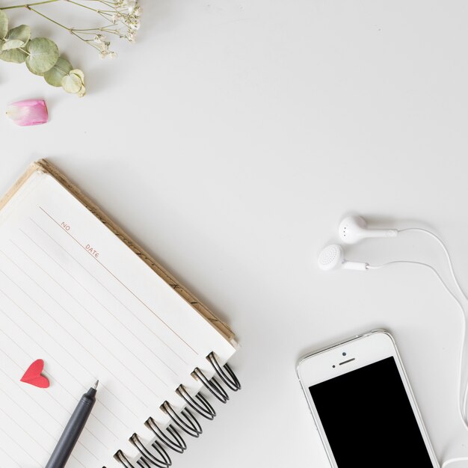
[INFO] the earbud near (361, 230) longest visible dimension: 3.5 cm.
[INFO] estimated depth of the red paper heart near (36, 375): 47.7 cm.
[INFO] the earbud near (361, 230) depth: 47.8 cm.
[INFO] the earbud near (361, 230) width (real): 1.4 cm.
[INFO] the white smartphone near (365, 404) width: 6.1 cm.
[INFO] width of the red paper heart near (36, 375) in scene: 1.5 cm.
